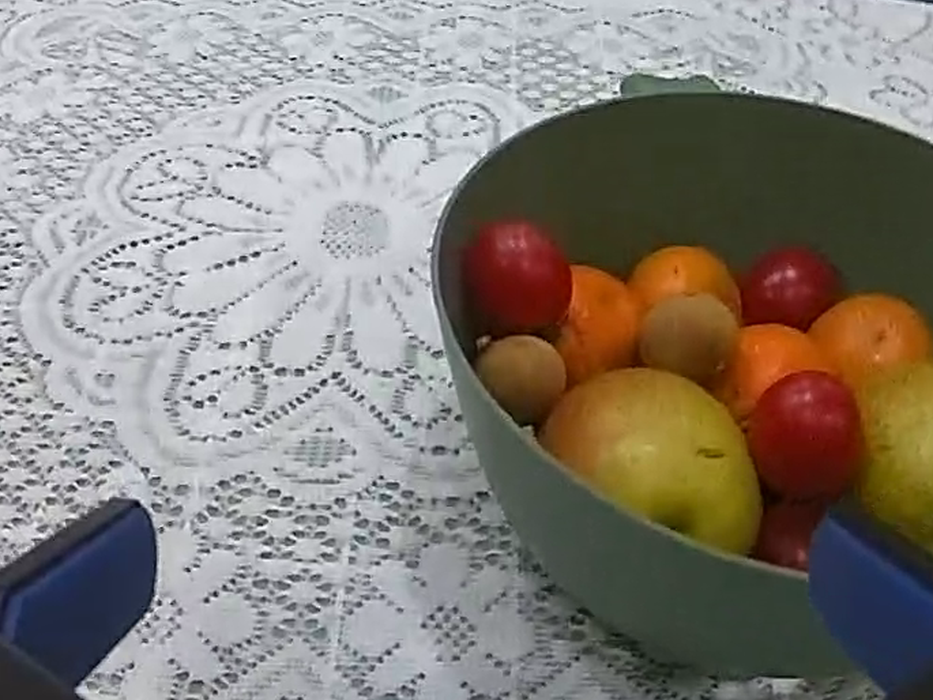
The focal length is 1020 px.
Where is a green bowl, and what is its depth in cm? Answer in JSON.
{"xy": [732, 173], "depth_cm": 33.7}
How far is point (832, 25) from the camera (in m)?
0.59
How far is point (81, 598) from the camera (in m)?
0.11
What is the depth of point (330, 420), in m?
0.32
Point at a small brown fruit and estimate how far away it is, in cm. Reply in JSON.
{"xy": [519, 371], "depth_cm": 26.7}
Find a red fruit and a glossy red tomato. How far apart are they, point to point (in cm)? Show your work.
Red fruit: pixel (512, 266), depth ~ 27.1 cm
Glossy red tomato: pixel (792, 283), depth ~ 32.9 cm
Offset across the image ~ 9.4 cm
Depth offset = 32.9 - 27.1 = 5.8 cm
Straight-line distance = sqrt(offset across the image**2 + depth offset**2) = sqrt(9.4**2 + 5.8**2) = 11.0 cm
